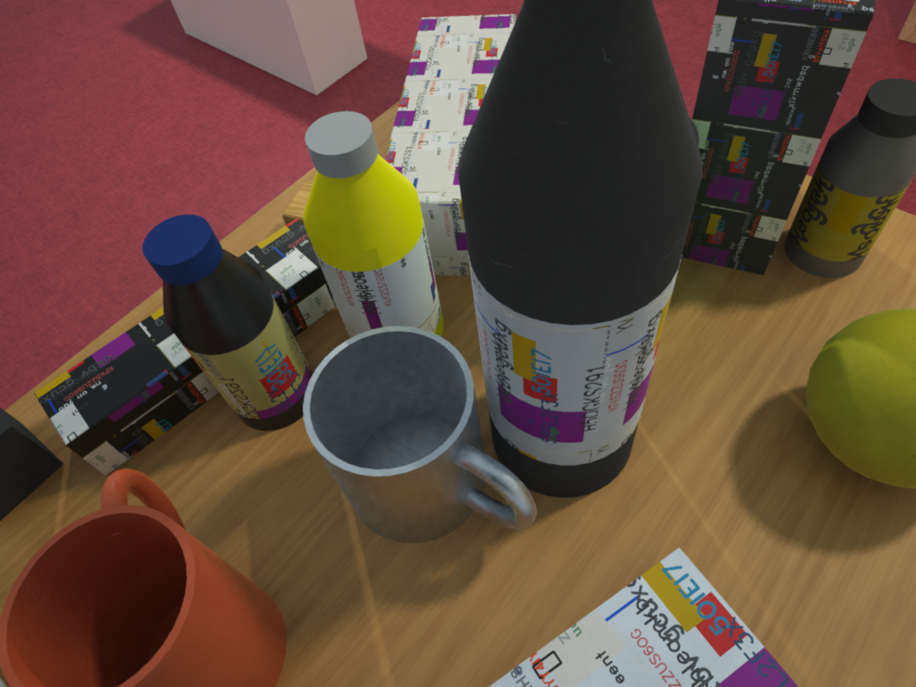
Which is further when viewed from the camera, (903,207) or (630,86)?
(903,207)

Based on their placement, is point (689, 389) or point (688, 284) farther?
point (688, 284)

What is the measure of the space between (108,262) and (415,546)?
1351 millimetres

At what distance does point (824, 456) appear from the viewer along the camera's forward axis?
33.9 centimetres

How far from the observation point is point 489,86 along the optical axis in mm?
192

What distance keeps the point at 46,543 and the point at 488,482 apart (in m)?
0.17

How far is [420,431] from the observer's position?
366 millimetres

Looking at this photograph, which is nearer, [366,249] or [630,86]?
[630,86]

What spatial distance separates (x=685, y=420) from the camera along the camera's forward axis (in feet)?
1.18

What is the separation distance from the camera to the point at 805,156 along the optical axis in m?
0.34

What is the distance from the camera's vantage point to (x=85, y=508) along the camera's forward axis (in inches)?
14.35

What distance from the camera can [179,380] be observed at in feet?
1.22

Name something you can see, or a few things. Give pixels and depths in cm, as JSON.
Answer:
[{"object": "bottle", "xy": [856, 183], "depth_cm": 34.6}, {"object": "box", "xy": [159, 369], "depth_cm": 36.3}]

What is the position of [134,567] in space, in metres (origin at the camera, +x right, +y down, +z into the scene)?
(-0.139, 0.096, 0.285)

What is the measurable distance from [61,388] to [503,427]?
244 mm

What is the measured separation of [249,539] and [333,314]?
5.82 inches

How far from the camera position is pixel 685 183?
191 mm

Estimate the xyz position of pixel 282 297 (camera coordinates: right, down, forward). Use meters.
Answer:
(-0.103, -0.027, 0.389)
